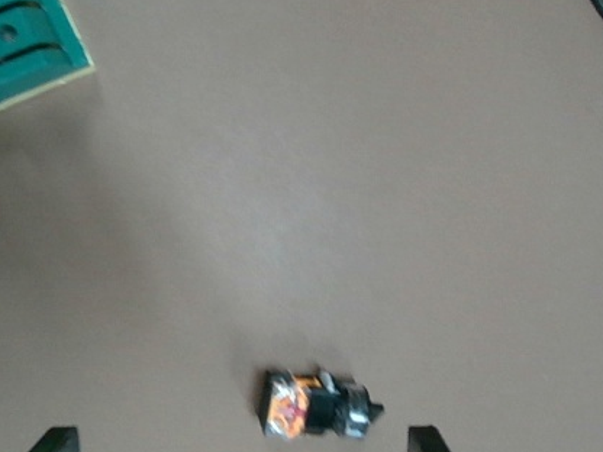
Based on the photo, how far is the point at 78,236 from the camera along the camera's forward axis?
32.8 cm

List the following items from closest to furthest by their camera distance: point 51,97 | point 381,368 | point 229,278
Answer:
point 51,97 < point 229,278 < point 381,368

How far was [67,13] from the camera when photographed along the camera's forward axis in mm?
301

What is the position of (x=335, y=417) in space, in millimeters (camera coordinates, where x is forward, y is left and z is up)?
(348, -21, -120)

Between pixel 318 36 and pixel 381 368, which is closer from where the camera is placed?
pixel 318 36

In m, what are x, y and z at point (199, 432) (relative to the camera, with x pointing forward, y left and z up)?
(0.356, 0.066, -0.134)

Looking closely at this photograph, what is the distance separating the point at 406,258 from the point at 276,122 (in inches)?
4.97

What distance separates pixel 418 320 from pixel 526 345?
0.296ft

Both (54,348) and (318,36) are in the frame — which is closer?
(54,348)

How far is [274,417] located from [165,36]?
23.9 centimetres

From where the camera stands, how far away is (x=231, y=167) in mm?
348

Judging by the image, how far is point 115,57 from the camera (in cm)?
32.5

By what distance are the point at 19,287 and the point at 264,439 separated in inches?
7.18

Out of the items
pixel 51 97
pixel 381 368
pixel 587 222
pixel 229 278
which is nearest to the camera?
pixel 51 97

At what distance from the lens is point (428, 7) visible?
0.371 meters

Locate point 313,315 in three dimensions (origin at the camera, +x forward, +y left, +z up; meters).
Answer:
(0.369, -0.008, -0.059)

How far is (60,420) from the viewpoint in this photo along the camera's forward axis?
1.095 ft

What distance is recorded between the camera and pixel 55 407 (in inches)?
13.09

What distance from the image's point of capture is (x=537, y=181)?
402mm

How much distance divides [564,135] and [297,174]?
19.7 centimetres

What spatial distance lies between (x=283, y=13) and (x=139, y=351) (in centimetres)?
22.7

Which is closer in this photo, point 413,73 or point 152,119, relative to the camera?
point 152,119

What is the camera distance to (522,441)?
41.9 cm
